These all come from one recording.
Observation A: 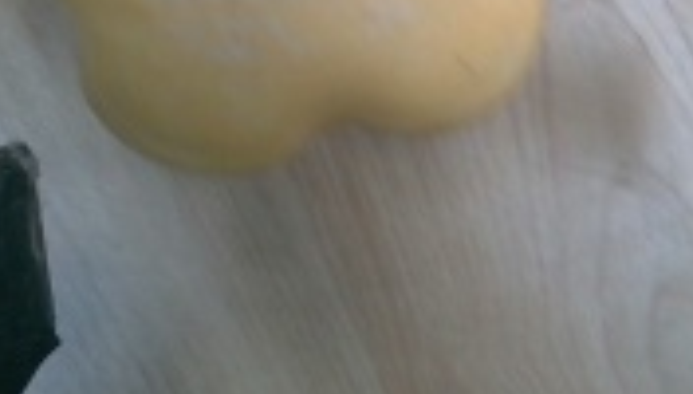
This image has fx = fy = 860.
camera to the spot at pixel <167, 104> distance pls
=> About 0.095 meters.
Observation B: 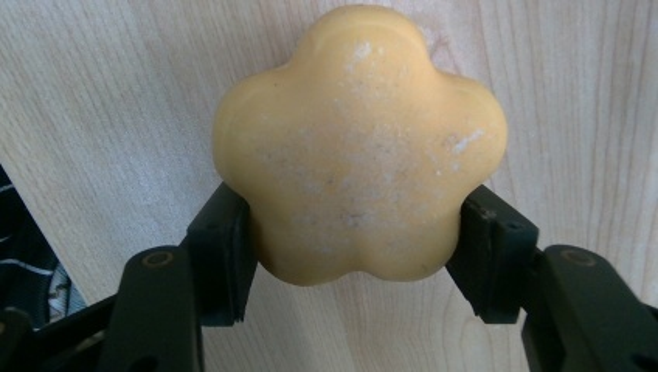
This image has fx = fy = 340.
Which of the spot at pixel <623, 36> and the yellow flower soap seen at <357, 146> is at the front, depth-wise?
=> The yellow flower soap seen at <357, 146>.
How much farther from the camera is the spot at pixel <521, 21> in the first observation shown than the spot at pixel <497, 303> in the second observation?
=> 0.022 meters.
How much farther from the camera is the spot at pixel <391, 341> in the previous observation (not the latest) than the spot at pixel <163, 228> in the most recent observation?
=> 0.027 meters.
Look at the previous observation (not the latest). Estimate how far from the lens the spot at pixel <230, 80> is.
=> About 0.093 meters.
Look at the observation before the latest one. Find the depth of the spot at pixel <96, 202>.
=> About 0.123 meters.
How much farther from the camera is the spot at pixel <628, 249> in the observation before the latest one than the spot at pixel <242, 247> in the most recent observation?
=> 0.055 meters.
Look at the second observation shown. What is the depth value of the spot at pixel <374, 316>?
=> About 0.120 meters.
